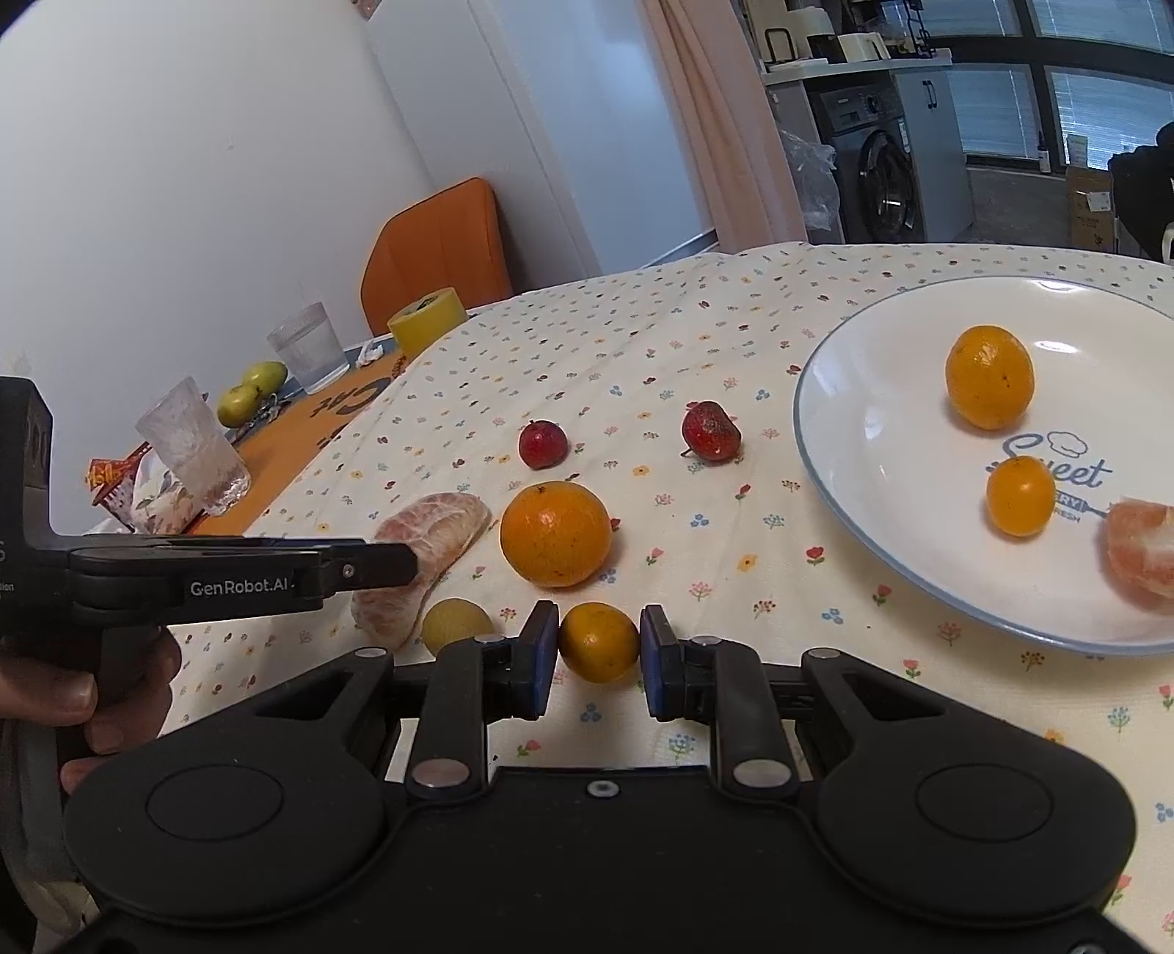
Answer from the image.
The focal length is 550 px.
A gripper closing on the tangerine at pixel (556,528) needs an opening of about 4.3 centimeters.
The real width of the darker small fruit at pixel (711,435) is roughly 2.2 centimeters.
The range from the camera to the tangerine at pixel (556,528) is 19.8 centimeters.
